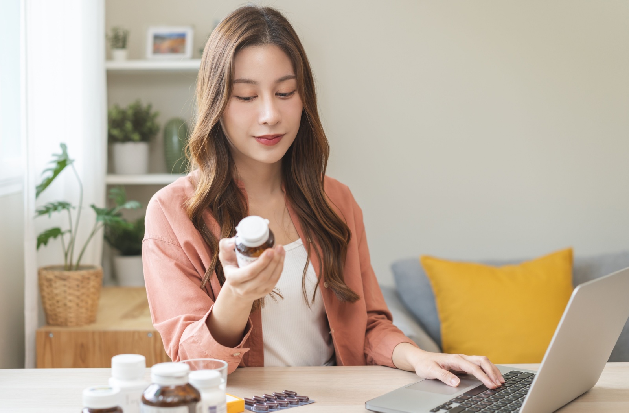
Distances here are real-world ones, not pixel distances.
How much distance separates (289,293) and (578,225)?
1831 millimetres

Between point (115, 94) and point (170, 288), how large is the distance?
1.78 m

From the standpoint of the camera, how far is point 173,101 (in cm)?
266

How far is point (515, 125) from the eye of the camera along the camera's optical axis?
2617mm

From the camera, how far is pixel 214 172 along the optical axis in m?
1.27

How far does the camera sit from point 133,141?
2490 millimetres

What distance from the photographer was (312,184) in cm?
142

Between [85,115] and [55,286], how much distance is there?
709 mm

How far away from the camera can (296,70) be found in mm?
1252

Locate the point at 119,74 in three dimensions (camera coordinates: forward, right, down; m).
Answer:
(2.64, -0.87, -0.59)

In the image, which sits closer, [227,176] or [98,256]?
[227,176]

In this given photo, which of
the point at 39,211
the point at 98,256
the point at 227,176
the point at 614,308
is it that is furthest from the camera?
the point at 98,256

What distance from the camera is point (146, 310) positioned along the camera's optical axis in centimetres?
215

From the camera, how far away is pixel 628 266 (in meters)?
2.35

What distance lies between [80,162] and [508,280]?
5.50 ft

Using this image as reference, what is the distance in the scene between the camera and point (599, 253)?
266 centimetres

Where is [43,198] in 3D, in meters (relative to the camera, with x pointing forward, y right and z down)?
(2.11, -0.97, -0.03)

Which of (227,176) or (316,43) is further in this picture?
(316,43)

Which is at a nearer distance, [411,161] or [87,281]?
[87,281]

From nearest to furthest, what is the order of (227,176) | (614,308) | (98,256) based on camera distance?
(614,308) → (227,176) → (98,256)

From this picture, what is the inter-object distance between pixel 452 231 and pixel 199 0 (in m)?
1.52

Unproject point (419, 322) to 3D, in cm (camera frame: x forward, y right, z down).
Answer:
(224, 40, 44)

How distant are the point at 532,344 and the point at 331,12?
1.60 metres
